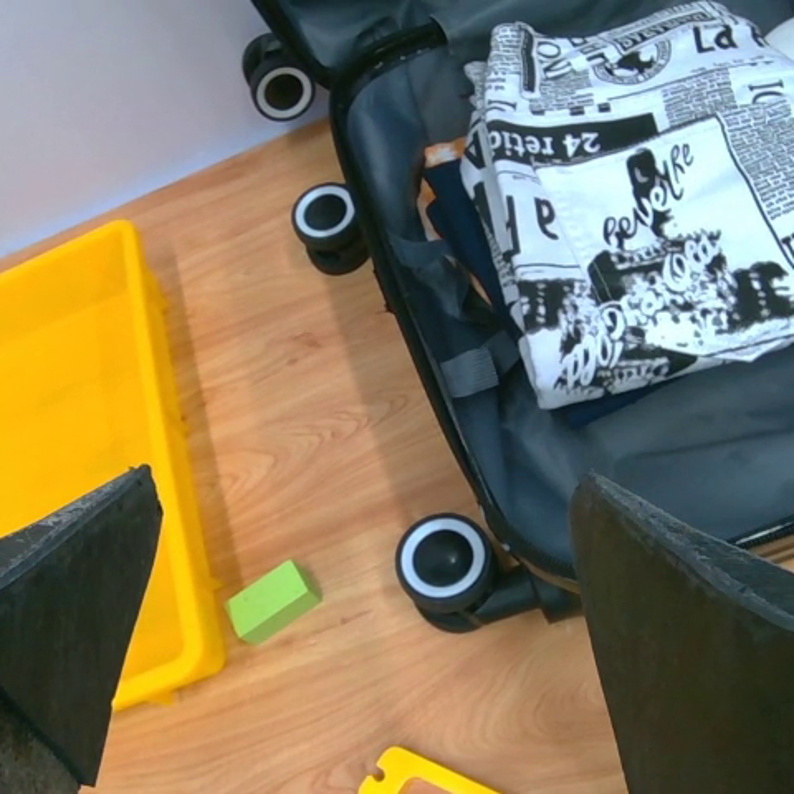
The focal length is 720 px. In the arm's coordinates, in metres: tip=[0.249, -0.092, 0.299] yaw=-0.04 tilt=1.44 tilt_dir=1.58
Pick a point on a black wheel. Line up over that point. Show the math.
Black wheel: pixel (442, 550)
Going straight down, the gripper lands at: (520, 697)
Offset right in the image ≈ -0.028 m
Offset up in the image ≈ 0.067 m
Image right, in the arm's axes = (cos(yaw), sin(yaw)) = (cos(-0.04), sin(-0.04)) = (0.999, -0.040)
Image up, in the arm's axes = (-sin(yaw), cos(yaw)) = (0.040, 0.999)
Move = offset right × image right + offset up × image up = -0.028 × (0.999, -0.040) + 0.067 × (0.040, 0.999) = (-0.025, 0.068) m
Goal = tip + move = (0.249, -0.092) + (-0.025, 0.068) = (0.224, -0.024) m
Distance to move = √((-0.025)² + 0.068²) = 0.072 m
Already lined up (within 0.02 m)? 0.072 ≥ 0.02, so no
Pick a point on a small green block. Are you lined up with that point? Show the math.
Small green block: pixel (282, 596)
Going straight down, the gripper lands at: (520, 697)
Offset right in the image ≈ -0.130 m
Offset up in the image ≈ 0.057 m
Image right, in the arm's axes = (cos(yaw), sin(yaw)) = (cos(-0.04), sin(-0.04)) = (0.999, -0.040)
Image up, in the arm's axes = (-sin(yaw), cos(yaw)) = (0.040, 0.999)
Move = offset right × image right + offset up × image up = -0.130 × (0.999, -0.040) + 0.057 × (0.040, 0.999) = (-0.128, 0.062) m
Goal = tip + move = (0.249, -0.092) + (-0.128, 0.062) = (0.121, -0.030) m
Distance to move = √((-0.128)² + 0.062²) = 0.142 m
Lined up (within 0.02 m)? 0.142 ≥ 0.02, so no
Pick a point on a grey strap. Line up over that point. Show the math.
Grey strap: pixel (482, 364)
Going straight down, the gripper lands at: (520, 697)
Offset right in the image ≈ 0.006 m, ignoring height (the point only appears left of the landing spot because of the viewpoint)
Offset up in the image ≈ 0.152 m
Image right, in the arm's axes = (cos(yaw), sin(yaw)) = (cos(-0.04), sin(-0.04)) = (0.999, -0.040)
Image up, in the arm's axes = (-sin(yaw), cos(yaw)) = (0.040, 0.999)
Move = offset right × image right + offset up × image up = 0.006 × (0.999, -0.040) + 0.152 × (0.040, 0.999) = (0.012, 0.152) m
Goal = tip + move = (0.249, -0.092) + (0.012, 0.152) = (0.261, 0.060) m
Distance to move = √(0.012² + 0.152²) = 0.152 m
Already lined up (within 0.02 m)? 0.152 ≥ 0.02, so no
